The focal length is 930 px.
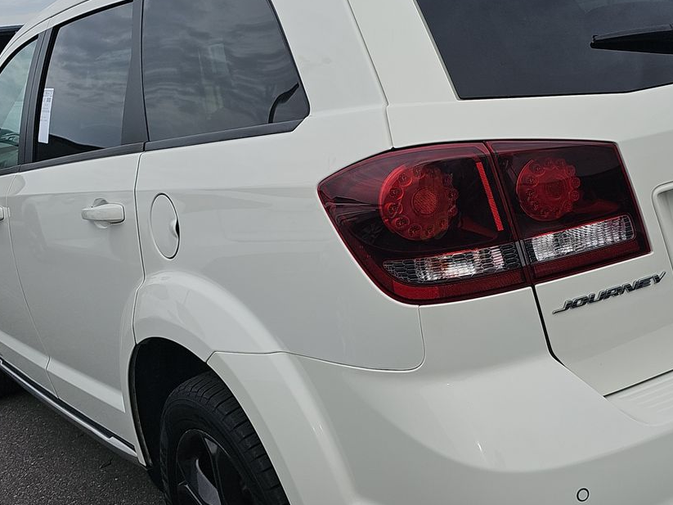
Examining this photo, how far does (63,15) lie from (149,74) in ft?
2.57

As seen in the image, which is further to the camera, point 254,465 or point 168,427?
point 168,427

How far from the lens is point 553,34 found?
5.84ft

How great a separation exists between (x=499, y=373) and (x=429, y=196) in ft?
1.10

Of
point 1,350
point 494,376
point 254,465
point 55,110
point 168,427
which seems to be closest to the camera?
point 494,376

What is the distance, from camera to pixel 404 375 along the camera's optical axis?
164 cm

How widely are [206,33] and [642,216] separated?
115 cm

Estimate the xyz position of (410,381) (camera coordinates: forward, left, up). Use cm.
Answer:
(164, -13, -23)

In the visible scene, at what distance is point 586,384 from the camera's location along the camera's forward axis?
5.44 ft

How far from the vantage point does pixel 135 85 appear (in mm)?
2568

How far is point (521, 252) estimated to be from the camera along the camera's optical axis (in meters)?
1.62

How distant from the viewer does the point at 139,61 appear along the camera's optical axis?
8.40 feet

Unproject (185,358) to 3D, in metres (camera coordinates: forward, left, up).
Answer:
(2.35, 0.37, -0.26)

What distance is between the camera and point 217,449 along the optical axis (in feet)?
7.21

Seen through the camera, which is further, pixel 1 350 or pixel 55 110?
pixel 1 350

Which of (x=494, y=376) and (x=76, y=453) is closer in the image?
(x=494, y=376)

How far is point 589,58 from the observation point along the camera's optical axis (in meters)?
1.75

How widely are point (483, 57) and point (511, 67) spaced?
56mm

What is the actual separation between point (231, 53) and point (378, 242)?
74 centimetres

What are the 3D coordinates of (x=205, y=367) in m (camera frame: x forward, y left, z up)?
(2.23, 0.30, -0.27)

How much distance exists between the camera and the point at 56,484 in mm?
3764

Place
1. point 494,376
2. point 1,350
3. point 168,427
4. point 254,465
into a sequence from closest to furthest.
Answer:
1. point 494,376
2. point 254,465
3. point 168,427
4. point 1,350

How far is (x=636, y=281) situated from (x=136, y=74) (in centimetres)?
151
